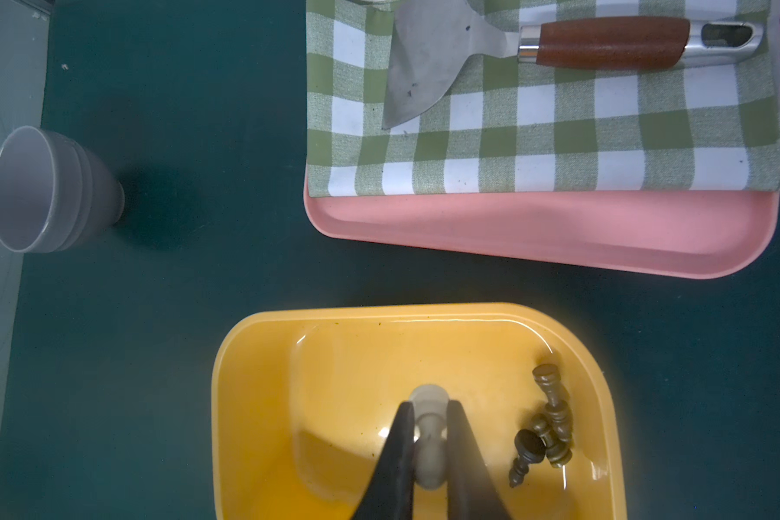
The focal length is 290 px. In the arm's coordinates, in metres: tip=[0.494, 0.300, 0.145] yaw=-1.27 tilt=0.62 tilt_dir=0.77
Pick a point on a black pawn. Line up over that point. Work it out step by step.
Black pawn: at (530, 446)
Where the gripper would land: (475, 344)
Gap right in the picture ≈ 0.036 m
Gap up in the picture ≈ -0.056 m
Picture right, in the arm's axes = (cos(yaw), sin(yaw)) = (cos(-1.27), sin(-1.27)) = (0.296, -0.955)
Picture up, in the arm's axes = (-sin(yaw), cos(yaw)) = (0.955, 0.296)
Move = gap right * picture right + gap up * picture up = 0.036 * (0.296, -0.955) + (-0.056) * (0.955, 0.296) = (-0.043, -0.051) m
Goal = tip + move = (0.494, 0.300) + (-0.043, -0.051) = (0.451, 0.249) m
Distance to move = sqrt((-0.043)^2 + (-0.051)^2) = 0.067 m
Lined up before moving (within 0.02 m)? 0.067 >= 0.02, so no
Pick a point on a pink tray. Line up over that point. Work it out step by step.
Pink tray: at (674, 233)
Where the gripper would land: (475, 344)
Gap right in the picture ≈ 0.121 m
Gap up in the picture ≈ 0.071 m
Picture right, in the arm's axes = (cos(yaw), sin(yaw)) = (cos(-1.27), sin(-1.27)) = (0.296, -0.955)
Picture up, in the arm's axes = (-sin(yaw), cos(yaw)) = (0.955, 0.296)
Move = gap right * picture right + gap up * picture up = 0.121 * (0.296, -0.955) + 0.071 * (0.955, 0.296) = (0.104, -0.095) m
Goal = tip + move = (0.494, 0.300) + (0.104, -0.095) = (0.598, 0.205) m
Distance to move = sqrt(0.104^2 + (-0.095)^2) = 0.141 m
Lined up before moving (within 0.02 m)? 0.141 >= 0.02, so no
